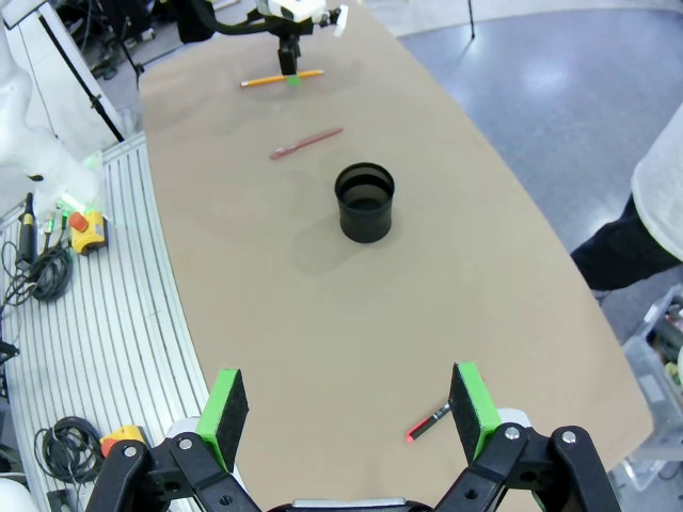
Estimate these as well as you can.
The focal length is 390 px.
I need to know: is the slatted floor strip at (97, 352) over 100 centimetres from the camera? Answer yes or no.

no

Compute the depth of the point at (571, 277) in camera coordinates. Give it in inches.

around 21.6 inches

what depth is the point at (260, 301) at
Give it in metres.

around 0.575 metres

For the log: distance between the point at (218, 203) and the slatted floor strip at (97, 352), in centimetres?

around 42.4 centimetres

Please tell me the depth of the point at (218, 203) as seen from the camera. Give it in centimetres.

around 64.7 centimetres

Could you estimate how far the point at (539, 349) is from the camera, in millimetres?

around 514 millimetres

